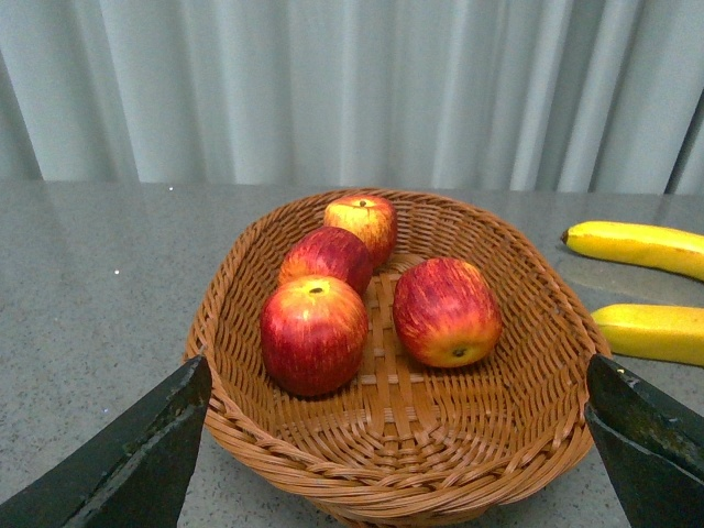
do i go right to grab the apple basket located at <418, 484>? Yes.
Would the gripper still be short of the apple basket located at <418, 484> after advancing 1.3 cm in the direction it points? Yes.
In the wrist cam, what up/down offset separates the end effector's pointing axis from the apple basket located at <418, 484>? Use a full sentence. In the eye-in-hand camera, the up/down gap between the gripper's aim and the apple basket located at <418, 484> is 8.5 cm down.
